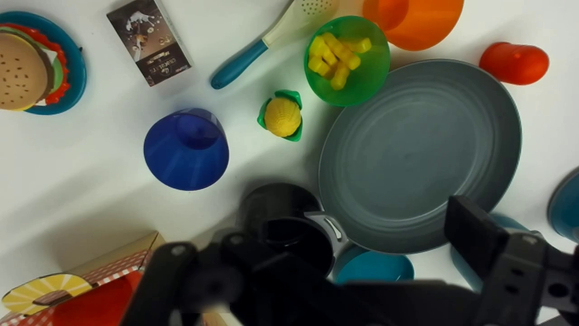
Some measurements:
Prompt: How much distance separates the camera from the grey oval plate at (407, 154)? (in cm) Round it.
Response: 42 cm

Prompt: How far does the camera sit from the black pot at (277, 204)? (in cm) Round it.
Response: 36 cm

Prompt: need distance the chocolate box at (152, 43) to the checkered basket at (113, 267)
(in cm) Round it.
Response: 23 cm

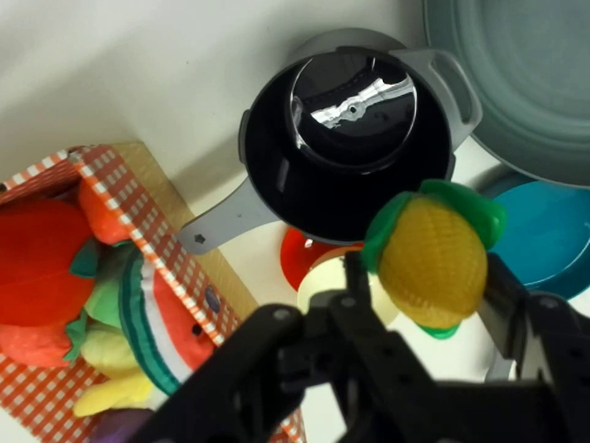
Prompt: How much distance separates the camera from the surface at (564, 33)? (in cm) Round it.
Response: 27 cm

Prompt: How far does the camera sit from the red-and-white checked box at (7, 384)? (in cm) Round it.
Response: 35 cm

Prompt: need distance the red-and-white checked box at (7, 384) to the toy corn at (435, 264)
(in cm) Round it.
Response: 34 cm

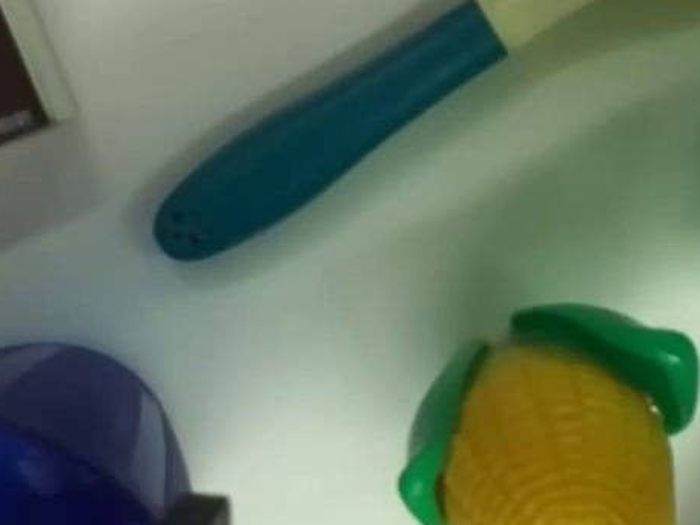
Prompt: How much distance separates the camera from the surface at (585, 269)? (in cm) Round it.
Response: 22 cm

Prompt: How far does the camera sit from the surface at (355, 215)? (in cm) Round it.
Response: 22 cm

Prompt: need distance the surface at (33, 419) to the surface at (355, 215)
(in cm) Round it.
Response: 8 cm

